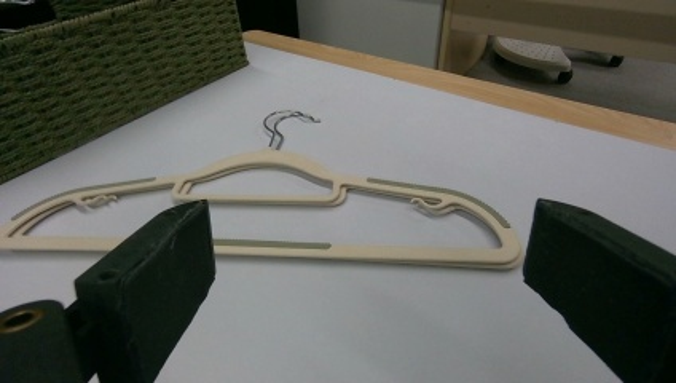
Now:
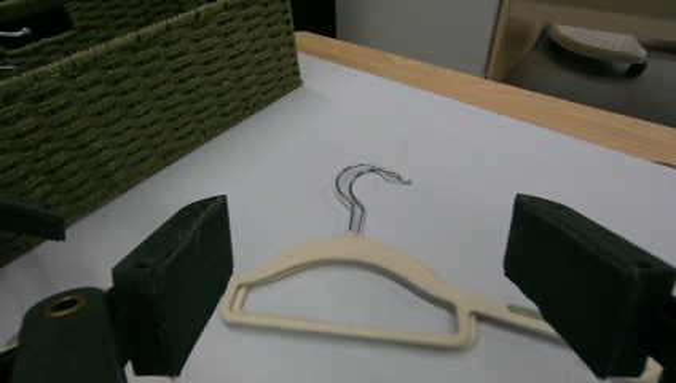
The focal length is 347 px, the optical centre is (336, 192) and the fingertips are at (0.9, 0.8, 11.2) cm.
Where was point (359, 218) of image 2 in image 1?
[278, 142]
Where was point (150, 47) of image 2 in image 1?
[122, 21]
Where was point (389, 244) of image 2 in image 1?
[296, 154]
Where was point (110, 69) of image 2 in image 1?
[90, 35]
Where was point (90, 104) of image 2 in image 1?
[75, 61]
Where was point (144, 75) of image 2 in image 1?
[117, 43]
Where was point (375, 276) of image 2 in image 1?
[284, 173]
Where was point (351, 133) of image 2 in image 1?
[282, 94]
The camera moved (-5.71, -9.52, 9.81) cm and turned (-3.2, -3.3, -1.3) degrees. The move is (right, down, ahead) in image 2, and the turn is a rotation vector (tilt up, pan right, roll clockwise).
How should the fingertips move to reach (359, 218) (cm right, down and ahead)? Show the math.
In image 1: (278, 142)
Lens distortion: small
Without the rotation = (278, 142) rotated by (3.2, 3.3, 1.3) degrees = (299, 121)
Disparity in y = 121 − 218 = -97 px
Pixels from centre = 121 − 192 = -71 px
Depth = (focal length × move down − pixels from centre × move ahead) / disparity = (347 × (-9.52) − (-71) × 9.81) / (-97) = (-3303.44 − (-696.51)) / (-97) = -2606.93 / (-97) = 26.9 cm
Right of the camera = (x − centre x) × depth / focal length = (359 − 336) × 26.9 / 347 = 1.8 cm
Down from the camera = (y − centre y) × depth / focal length = (218 − 192) × 26.9 / 347 = 2.0 cm
Offset = (right, down, depth) − fingertips = (1.8, 2.0, 26.9) − (0.9, 0.8, 11.2) = (0.9, 1.2, 15.7) cm
Between the fingers? no
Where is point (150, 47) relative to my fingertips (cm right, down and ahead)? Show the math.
In image 1: (122, 21)
Lens distortion: small
Without the rotation = (122, 21) rotated by (3.2, 3.3, 1.3) degrees = (147, -2)
Disparity in y = -2 − 47 = -49 px
Pixels from centre = -2 − 192 = -194 px
Depth = (focal length × move down − pixels from centre × move ahead) / disparity = (347 × (-9.52) − (-194) × 9.81) / (-49) = (-3303.44 − (-1903.14)) / (-49) = -1400.3 / (-49) = 28.6 cm
Right of the camera ≈ -15.5 cm
Down from the camera ≈ -12.1 cm
Offset = (right, down, depth) − fingertips = (-15.5, -12.1, 28.6) − (0.9, 0.8, 11.2) = (-16.4, -12.9, 17.4) cm
Between the fingers? no
